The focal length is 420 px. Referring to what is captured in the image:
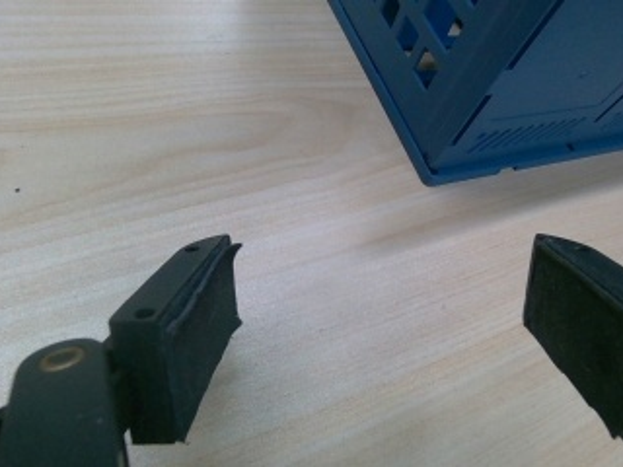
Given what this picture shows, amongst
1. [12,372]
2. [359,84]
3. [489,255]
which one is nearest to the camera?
[12,372]

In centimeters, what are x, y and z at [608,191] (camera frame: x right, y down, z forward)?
(14.5, -2.0, 19.6)

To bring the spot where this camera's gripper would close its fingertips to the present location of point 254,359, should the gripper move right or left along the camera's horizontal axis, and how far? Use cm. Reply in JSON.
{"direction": "left", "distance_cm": 3.4}

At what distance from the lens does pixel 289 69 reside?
18.7 centimetres

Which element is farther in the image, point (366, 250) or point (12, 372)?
point (366, 250)

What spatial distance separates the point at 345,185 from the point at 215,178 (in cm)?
4.9

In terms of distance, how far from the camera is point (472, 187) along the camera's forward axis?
17.7 cm

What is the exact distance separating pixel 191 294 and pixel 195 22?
156mm

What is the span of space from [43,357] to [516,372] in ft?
0.452

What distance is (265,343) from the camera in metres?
0.129

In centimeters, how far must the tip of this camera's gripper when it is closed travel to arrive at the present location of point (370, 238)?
4.3

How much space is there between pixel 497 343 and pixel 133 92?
0.162 metres

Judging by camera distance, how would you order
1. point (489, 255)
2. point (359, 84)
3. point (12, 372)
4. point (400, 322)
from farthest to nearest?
point (359, 84)
point (489, 255)
point (400, 322)
point (12, 372)

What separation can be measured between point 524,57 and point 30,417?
0.140 m

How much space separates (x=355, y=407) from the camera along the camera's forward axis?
0.126 meters

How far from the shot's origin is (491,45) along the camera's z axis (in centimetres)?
12.5

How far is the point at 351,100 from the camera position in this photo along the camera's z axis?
18.6 centimetres

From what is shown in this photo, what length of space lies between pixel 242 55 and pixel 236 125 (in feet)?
0.130

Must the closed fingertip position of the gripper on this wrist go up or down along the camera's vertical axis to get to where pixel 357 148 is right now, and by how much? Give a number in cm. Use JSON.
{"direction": "up", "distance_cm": 4.2}

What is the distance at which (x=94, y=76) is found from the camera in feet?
0.533

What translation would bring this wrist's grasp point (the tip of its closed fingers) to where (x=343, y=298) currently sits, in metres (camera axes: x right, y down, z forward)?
(-0.006, 0.014, 0.029)

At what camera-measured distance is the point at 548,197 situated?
0.185 meters

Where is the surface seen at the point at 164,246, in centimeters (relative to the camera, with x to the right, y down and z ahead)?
(-4.6, 0.4, 13.7)

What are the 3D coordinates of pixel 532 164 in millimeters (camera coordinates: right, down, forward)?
(102, -32, 188)

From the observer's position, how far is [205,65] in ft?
0.581

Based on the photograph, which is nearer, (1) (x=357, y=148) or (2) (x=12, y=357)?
(2) (x=12, y=357)

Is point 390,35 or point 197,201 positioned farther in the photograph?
point 390,35
